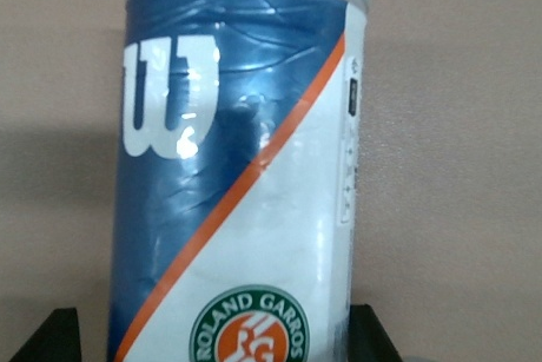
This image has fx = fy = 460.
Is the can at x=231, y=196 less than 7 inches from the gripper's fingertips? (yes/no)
yes

